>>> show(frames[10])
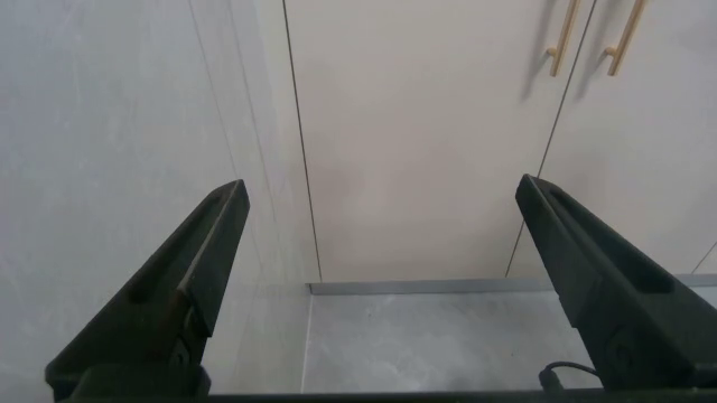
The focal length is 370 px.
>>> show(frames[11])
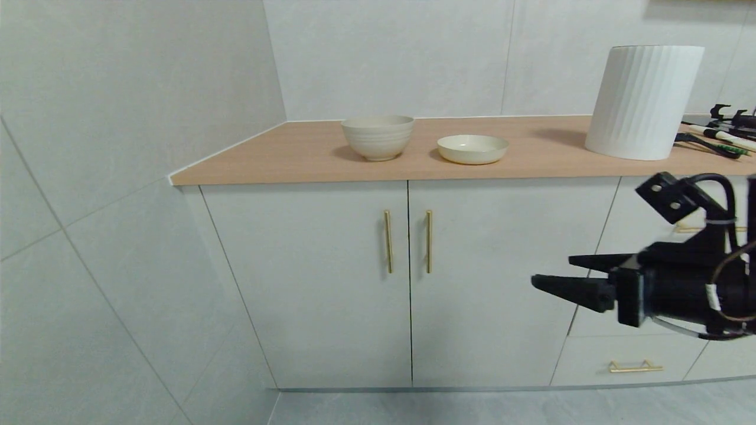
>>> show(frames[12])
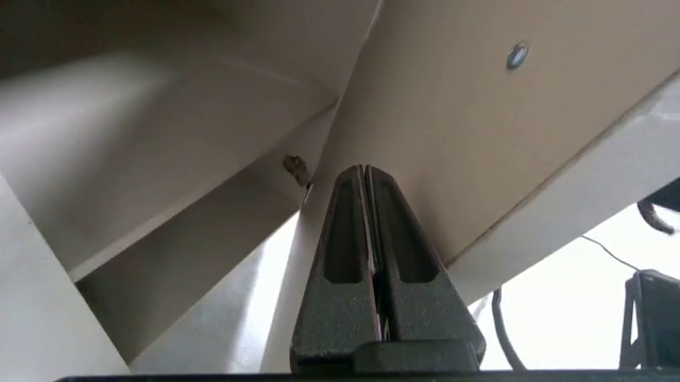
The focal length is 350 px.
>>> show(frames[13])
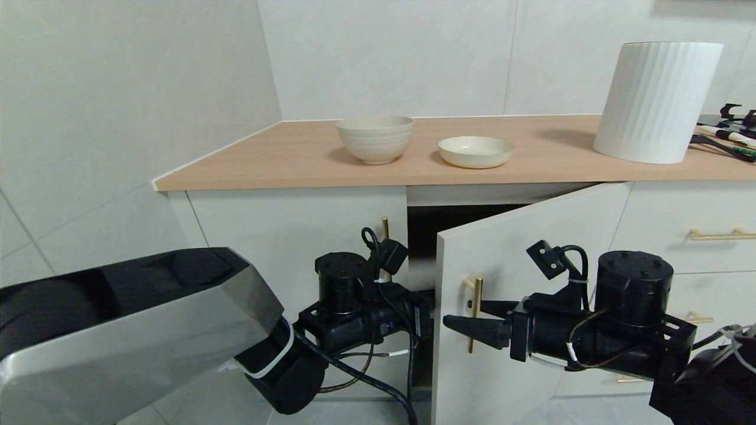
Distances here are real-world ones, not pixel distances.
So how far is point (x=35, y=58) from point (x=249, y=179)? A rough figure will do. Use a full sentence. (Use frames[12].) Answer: The vector from point (x=35, y=58) to point (x=249, y=179) has a length of 365 mm.
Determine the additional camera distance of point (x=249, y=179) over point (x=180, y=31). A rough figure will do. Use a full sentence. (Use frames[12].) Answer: From the viewpoint, point (x=249, y=179) is farther than point (x=180, y=31) by approximately 205 mm.
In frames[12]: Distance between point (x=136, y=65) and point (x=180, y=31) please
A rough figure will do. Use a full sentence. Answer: In the real scene, point (x=136, y=65) and point (x=180, y=31) are separated by 98 mm, point to point.
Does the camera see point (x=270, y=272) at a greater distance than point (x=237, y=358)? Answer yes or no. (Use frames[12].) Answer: yes
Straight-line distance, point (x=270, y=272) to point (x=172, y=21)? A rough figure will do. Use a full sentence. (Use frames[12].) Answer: The vector from point (x=270, y=272) to point (x=172, y=21) has a length of 493 mm.
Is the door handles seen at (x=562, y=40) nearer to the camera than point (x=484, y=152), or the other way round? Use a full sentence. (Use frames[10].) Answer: Looking at point (x=484, y=152) and the door handles seen at (x=562, y=40), what sits nearer the lens is the door handles seen at (x=562, y=40).
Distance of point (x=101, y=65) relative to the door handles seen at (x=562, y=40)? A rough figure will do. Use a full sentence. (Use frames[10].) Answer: The 3D distance between the door handles seen at (x=562, y=40) and point (x=101, y=65) comes to 520 mm.
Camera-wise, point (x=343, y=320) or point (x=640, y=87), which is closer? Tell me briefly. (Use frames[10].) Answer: Depth-wise, of point (x=343, y=320) and point (x=640, y=87), the nearer is point (x=640, y=87).
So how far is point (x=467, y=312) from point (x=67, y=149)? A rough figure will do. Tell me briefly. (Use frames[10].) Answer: Between point (x=467, y=312) and point (x=67, y=149), the distance is 842 mm.
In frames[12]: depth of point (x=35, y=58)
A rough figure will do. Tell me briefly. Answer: The z-distance from the camera to point (x=35, y=58) is 378 mm.
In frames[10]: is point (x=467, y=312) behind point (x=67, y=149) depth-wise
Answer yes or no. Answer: yes
